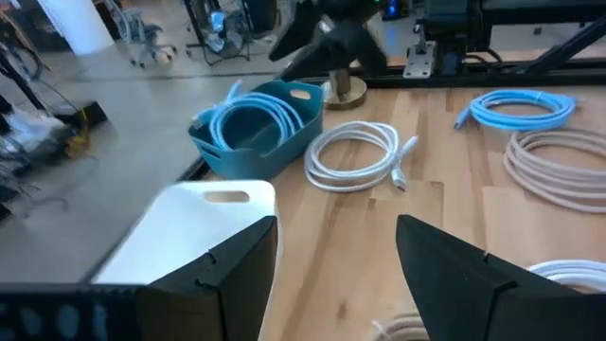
- So how far away from us is the blue bin in this picture?
- 1.9 ft
- How far is the spot at (x=44, y=193) away from the spot at (x=143, y=159)?
- 2.3 ft
